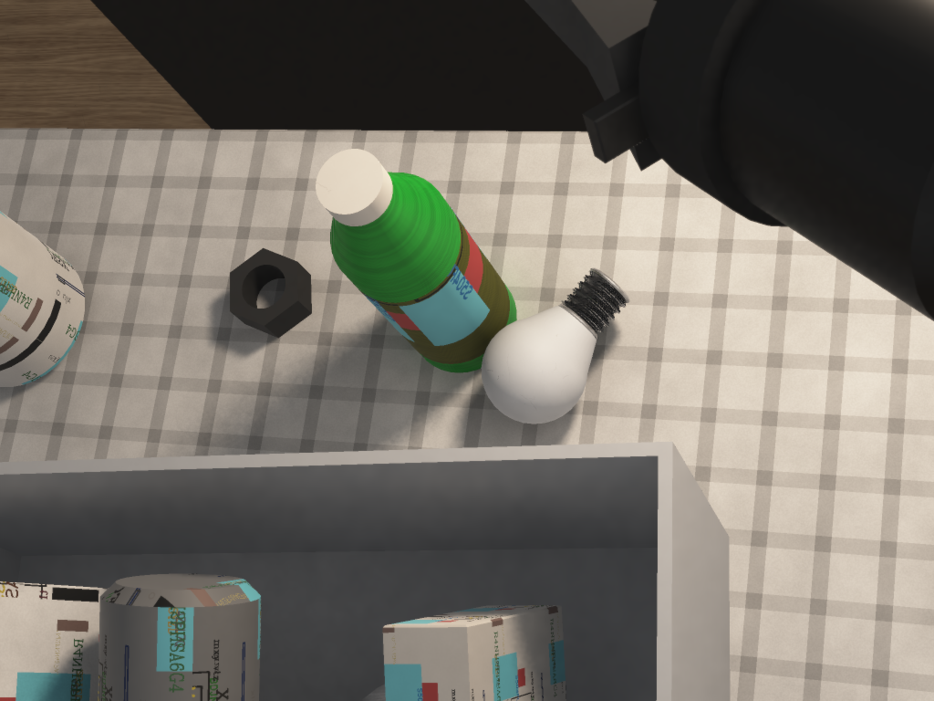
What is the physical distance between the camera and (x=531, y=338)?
779 mm

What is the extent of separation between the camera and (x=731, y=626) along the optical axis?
76.0 centimetres

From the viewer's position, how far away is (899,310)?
785 millimetres

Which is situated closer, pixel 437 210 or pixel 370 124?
pixel 437 210

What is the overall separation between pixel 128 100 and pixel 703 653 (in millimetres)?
1333

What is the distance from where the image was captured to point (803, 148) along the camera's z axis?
352 mm

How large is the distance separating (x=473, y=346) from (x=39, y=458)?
25.7 centimetres

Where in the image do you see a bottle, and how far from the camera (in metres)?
(413, 260), 0.717 metres

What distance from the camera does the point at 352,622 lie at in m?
0.808

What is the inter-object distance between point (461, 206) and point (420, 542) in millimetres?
187

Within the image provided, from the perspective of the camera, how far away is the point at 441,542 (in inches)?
31.08

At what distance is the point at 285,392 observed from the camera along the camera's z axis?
0.862m

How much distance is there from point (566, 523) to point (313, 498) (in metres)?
0.115

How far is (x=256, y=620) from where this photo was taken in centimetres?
66.0

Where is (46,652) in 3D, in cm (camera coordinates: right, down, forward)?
(-17.5, 12.5, 68.0)

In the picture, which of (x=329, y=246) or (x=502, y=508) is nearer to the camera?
(x=502, y=508)

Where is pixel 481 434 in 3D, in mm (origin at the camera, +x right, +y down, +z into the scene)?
(7, 42, 824)

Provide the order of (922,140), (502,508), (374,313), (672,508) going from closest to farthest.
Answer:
1. (922,140)
2. (672,508)
3. (502,508)
4. (374,313)
